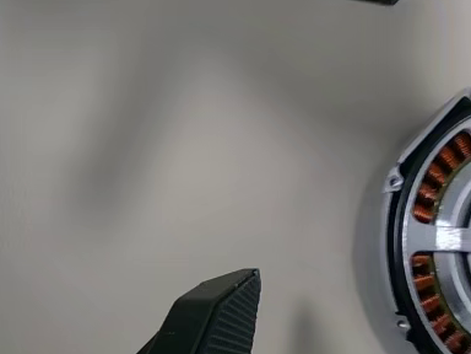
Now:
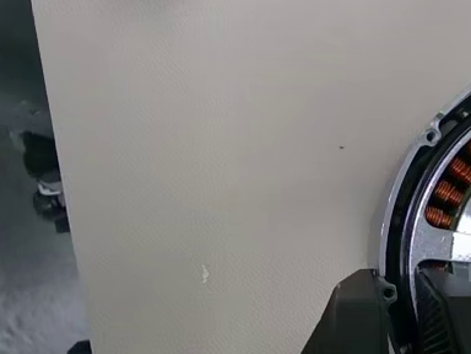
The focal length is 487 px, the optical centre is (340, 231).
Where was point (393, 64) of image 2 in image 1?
[317, 284]
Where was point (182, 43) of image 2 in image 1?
[113, 238]
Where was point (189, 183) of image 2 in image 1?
out of view
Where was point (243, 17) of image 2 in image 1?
[179, 220]
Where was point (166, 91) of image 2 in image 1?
[87, 284]
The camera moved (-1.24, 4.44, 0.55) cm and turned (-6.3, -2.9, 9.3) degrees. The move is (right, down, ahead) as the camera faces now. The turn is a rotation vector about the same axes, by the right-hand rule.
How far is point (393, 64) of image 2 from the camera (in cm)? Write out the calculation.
Same point in image 1: (317, 284)
Lens distortion: small
With the camera's turn undone = (317, 284) rotated by (6.3, 2.9, -9.3) degrees = (346, 231)
Disparity in y = 231 - 64 = 167 px
Pixels from centre = 231 - 231 = 0 px
Depth = (focal length * move down - pixels from centre * move ahead) / disparity = (487 * 4.44 - 0 * 0.55) / 167 = (2162.28 - 0) / 167 = 2162.28 / 167 = 12.9 cm
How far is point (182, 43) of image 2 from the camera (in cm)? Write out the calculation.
Same point in image 1: (113, 238)
Lens distortion: small
With the camera's turn undone = (113, 238) rotated by (6.3, 2.9, -9.3) degrees = (142, 219)
Disparity in y = 219 - 43 = 176 px
Pixels from centre = 219 - 231 = -12 px
Depth = (focal length * move down - pixels from centre * move ahead) / disparity = (487 * 4.44 - (-12) * 0.55) / 176 = (2162.28 - (-6.6)) / 176 = 2168.88 / 176 = 12.3 cm
